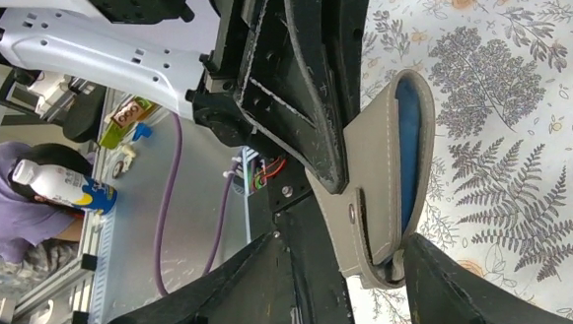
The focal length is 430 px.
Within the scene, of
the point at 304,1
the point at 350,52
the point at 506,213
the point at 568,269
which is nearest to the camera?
the point at 304,1

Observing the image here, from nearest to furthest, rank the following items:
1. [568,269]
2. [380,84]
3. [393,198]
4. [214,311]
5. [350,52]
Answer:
[214,311]
[393,198]
[350,52]
[568,269]
[380,84]

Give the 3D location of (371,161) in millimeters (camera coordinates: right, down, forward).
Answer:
(40, 0, 197)

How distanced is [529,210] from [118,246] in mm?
676

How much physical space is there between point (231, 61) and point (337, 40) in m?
0.063

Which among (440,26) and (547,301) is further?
(440,26)

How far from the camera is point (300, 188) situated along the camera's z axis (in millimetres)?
522

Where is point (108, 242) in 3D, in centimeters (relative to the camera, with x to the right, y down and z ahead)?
(-31.9, 14.8, 81.3)

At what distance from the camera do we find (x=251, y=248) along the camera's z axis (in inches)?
4.85

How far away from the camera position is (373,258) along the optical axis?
0.200 meters

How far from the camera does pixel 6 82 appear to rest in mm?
1968

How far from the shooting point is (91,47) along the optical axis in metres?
0.470

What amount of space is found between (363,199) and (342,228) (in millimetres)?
28

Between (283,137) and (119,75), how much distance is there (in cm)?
29.4

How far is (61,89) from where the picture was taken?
1370 millimetres

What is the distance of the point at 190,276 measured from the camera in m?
0.605

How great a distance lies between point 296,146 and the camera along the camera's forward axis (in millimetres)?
245

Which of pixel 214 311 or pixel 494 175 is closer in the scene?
pixel 214 311

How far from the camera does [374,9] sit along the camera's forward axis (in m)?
0.582

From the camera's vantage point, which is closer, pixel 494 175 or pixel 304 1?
pixel 304 1

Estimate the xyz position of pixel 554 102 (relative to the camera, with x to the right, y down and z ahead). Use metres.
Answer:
(0.239, -0.054, 0.355)

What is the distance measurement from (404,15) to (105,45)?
34.8 cm

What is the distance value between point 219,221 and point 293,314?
0.206m
